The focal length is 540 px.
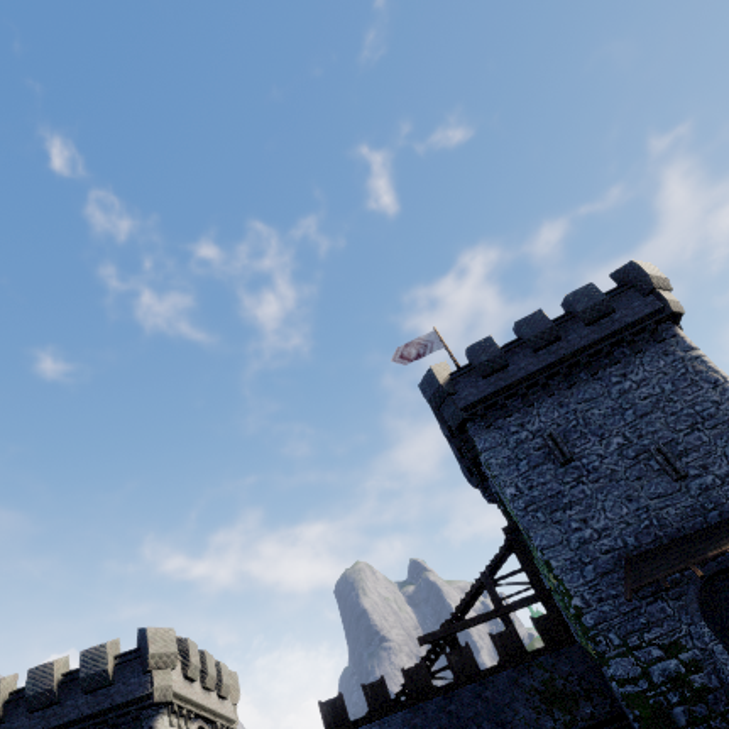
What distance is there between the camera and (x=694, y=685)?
17302 millimetres

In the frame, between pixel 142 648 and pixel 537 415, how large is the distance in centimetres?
2072

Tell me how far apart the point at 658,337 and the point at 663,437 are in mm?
4745

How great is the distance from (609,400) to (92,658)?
25528 mm

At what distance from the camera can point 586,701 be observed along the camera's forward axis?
769 inches

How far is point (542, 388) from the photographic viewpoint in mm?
25221

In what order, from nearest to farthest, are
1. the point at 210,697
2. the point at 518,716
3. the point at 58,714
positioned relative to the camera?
1. the point at 518,716
2. the point at 58,714
3. the point at 210,697

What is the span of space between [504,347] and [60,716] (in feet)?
86.1

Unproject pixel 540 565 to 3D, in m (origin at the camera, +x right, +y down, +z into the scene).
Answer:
(7.02, 8.26, 21.71)

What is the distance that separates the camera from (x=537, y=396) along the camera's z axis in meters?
25.2

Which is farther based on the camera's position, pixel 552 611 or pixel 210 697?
pixel 210 697

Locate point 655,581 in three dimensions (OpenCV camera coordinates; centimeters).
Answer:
(1006, 768, 1904)

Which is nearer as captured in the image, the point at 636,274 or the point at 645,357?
the point at 645,357

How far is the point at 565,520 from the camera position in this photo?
2162cm

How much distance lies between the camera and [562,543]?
832 inches

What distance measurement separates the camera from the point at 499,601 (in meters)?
23.8

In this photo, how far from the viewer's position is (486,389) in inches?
1014

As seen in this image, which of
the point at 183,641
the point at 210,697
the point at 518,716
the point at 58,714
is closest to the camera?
the point at 518,716

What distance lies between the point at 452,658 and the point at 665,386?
14.5 meters

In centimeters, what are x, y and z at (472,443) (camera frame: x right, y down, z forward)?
(504, 396, 2590)

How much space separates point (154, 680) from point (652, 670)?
64.0 ft

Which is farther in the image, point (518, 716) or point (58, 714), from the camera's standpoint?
point (58, 714)

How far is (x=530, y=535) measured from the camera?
71.7 ft
